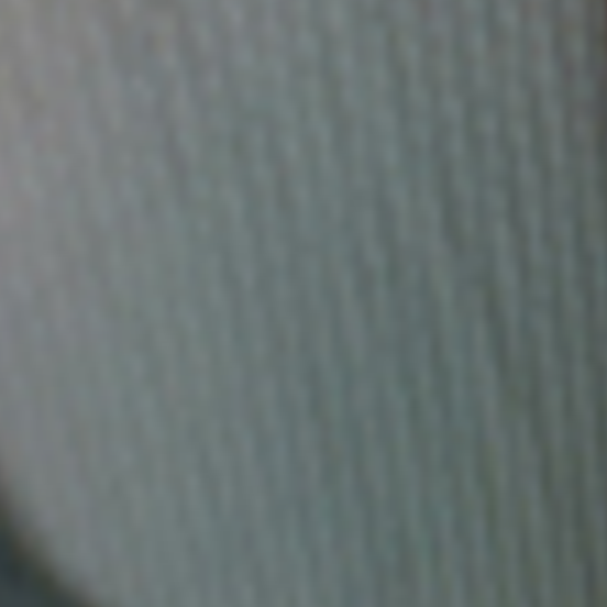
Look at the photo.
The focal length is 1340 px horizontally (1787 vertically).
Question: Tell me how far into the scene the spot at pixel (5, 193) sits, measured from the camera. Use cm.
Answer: 11.0

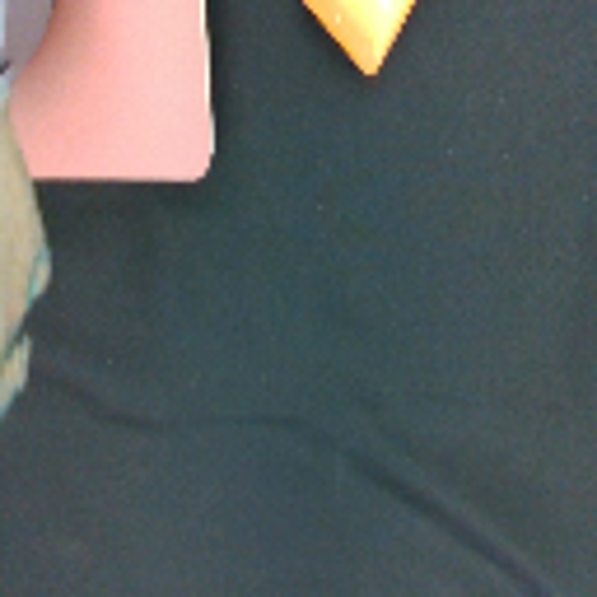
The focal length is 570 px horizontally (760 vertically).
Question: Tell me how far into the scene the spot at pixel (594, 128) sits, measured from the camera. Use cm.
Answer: 29.3

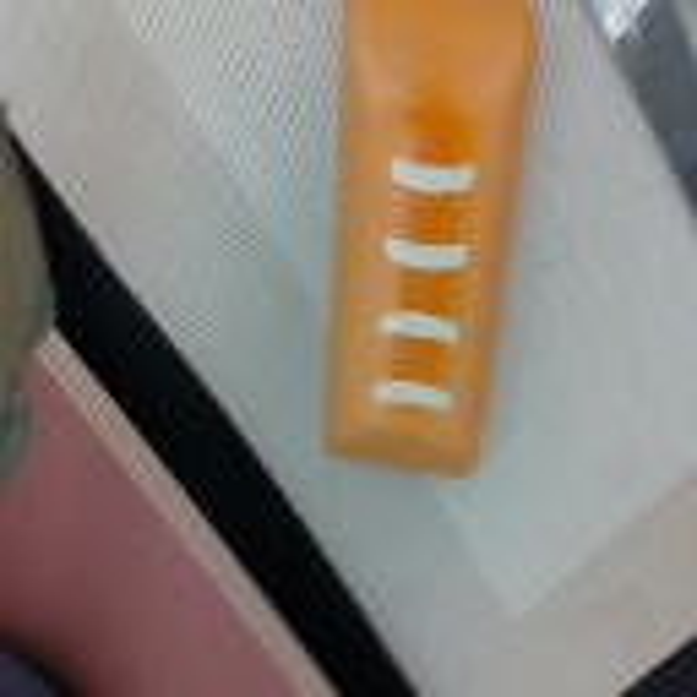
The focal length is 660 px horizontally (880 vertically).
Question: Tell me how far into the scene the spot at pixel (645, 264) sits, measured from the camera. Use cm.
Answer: 19.6

